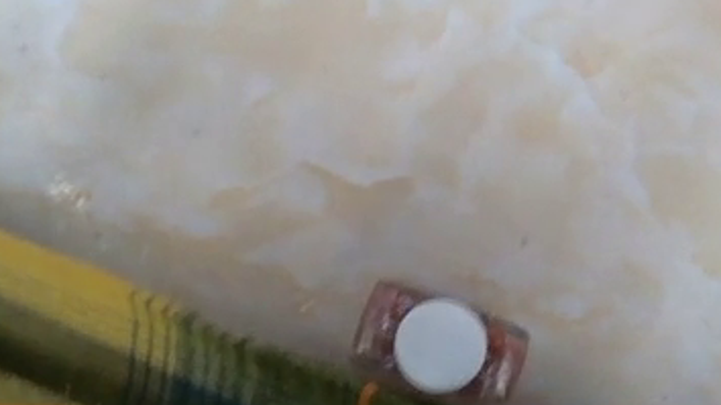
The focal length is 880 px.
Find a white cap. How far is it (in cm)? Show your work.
Position in the image: (438, 336)
Endpoints: (394, 346), (487, 346)
Size in pixels = 487 - 394 = 93 px
Real size ≈ 1.6 cm
Depth = focal length * real size / size in pixels = 880 * 1.6 / 93 = 15.1 cm
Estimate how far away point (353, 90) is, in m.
0.22
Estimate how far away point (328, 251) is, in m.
0.22
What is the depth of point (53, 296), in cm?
17.8
